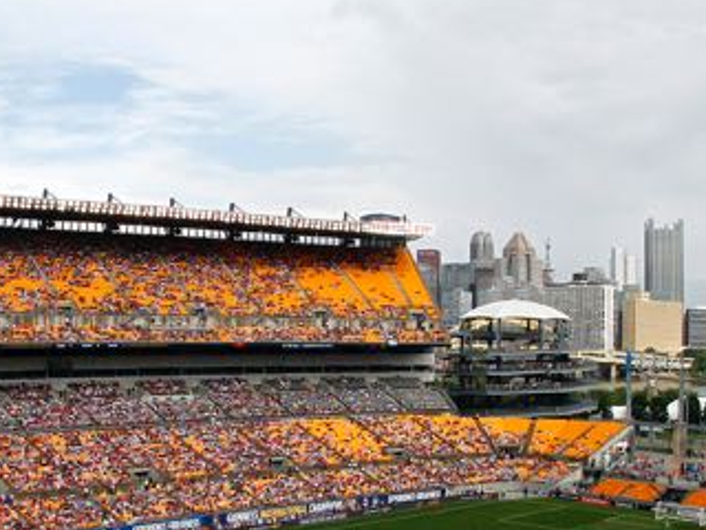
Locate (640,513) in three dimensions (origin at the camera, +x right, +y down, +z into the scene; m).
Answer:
(17.20, 14.91, 71.53)

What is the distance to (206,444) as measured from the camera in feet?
237

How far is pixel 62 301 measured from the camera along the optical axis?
258 ft

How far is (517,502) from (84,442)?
2701 centimetres

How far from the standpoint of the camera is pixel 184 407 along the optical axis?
77792 mm

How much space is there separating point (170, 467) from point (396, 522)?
13.4 metres

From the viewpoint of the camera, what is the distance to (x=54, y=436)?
69080 mm

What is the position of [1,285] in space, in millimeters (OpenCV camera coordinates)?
(-23042, 1401, 77611)

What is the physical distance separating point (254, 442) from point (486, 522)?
1583 cm

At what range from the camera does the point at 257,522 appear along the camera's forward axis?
64526mm

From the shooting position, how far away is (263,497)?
67.1 meters

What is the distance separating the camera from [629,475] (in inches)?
3070

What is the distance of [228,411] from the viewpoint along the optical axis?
7896cm

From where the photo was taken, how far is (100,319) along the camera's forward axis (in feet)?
258

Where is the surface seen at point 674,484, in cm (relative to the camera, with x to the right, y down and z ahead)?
(2023, 1393, 7575)
